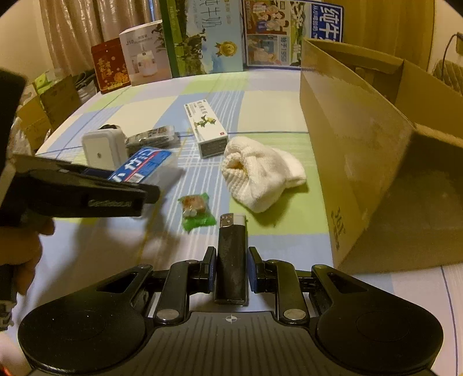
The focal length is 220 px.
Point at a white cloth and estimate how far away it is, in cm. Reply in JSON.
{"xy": [257, 171], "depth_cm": 17.1}
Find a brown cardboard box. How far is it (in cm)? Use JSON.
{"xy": [391, 171], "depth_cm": 7.7}
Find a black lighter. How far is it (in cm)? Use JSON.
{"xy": [230, 290], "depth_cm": 12.2}
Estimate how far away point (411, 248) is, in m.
0.11
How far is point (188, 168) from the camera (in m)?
0.26
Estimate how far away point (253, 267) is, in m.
0.11
